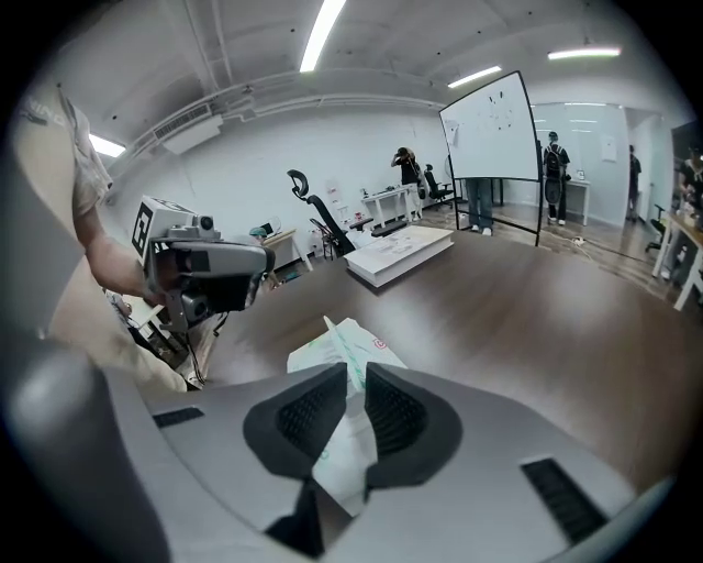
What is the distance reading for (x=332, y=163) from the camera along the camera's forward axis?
2.86 metres

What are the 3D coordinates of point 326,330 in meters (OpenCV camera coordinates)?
(-0.052, 0.085, 0.288)

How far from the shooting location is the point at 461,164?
59.59 inches

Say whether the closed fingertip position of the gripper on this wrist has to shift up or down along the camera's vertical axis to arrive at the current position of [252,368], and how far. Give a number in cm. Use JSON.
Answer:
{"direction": "down", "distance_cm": 10.1}

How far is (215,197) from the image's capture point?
2257mm

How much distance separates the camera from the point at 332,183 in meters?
3.01

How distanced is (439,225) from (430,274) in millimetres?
3054

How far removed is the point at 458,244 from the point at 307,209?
3.17m

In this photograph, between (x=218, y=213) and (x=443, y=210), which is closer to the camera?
(x=218, y=213)

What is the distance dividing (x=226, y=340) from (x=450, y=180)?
5.93m

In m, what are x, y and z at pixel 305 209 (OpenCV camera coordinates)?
(-0.971, -1.429, 3.003)

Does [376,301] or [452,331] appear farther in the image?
[376,301]

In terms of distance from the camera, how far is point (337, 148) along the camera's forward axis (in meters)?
2.79

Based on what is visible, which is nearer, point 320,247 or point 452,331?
point 452,331

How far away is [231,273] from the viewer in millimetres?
130

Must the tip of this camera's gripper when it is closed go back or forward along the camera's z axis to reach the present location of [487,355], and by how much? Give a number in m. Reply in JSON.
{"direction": "forward", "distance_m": 0.054}

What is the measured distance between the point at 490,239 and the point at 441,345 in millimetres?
385

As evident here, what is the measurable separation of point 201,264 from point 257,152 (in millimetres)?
3563

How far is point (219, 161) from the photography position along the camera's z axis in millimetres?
2040

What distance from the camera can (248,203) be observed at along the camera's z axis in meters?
2.55

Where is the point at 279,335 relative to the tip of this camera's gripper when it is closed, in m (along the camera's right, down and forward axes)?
(-0.147, 0.054, 0.203)

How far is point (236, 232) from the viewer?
263.4cm

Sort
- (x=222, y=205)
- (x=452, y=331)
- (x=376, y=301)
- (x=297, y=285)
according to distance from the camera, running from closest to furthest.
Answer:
(x=452, y=331) → (x=376, y=301) → (x=297, y=285) → (x=222, y=205)

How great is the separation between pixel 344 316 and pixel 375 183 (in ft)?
12.53

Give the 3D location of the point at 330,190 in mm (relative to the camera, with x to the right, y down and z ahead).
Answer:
(-510, -1828, 3026)

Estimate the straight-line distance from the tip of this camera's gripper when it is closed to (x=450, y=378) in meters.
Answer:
0.14

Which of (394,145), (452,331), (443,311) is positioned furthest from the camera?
(394,145)
